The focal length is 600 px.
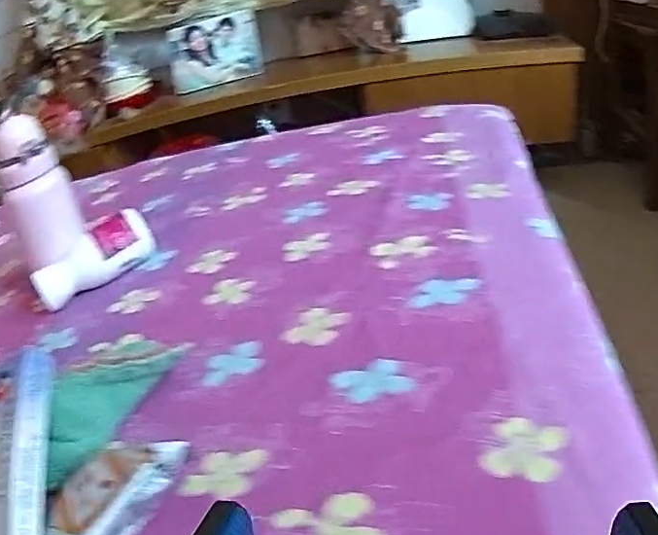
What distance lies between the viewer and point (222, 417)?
322 mm

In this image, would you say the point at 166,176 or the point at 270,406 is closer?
the point at 270,406

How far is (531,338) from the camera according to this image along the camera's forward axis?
1.058 feet

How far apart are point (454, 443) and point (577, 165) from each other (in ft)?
5.239

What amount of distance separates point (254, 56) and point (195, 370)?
1416 mm

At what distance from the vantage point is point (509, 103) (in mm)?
1413

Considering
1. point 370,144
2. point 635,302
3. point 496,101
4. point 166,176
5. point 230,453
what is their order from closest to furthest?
point 230,453 < point 370,144 < point 166,176 < point 635,302 < point 496,101

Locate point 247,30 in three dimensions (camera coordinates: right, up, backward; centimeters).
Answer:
(-24.5, 67.0, -159.9)

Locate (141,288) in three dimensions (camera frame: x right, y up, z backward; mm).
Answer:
(-160, -14, -495)

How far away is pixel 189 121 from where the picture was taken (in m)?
1.612

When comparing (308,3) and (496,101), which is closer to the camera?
(496,101)

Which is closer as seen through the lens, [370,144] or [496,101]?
[370,144]

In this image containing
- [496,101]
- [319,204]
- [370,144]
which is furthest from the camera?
[496,101]

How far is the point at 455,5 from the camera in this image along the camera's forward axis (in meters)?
1.576

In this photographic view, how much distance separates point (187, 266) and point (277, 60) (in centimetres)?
135.5

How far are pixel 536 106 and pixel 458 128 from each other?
2.751ft

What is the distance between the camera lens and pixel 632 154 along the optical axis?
1.605 meters

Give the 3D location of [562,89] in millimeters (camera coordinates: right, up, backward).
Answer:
(560, 462, -1373)

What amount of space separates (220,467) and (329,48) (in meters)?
1.581

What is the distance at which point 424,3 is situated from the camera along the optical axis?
1583mm

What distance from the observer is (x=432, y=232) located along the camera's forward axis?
1.515ft

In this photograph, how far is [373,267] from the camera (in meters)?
0.431

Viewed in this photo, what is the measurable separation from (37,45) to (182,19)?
430 mm
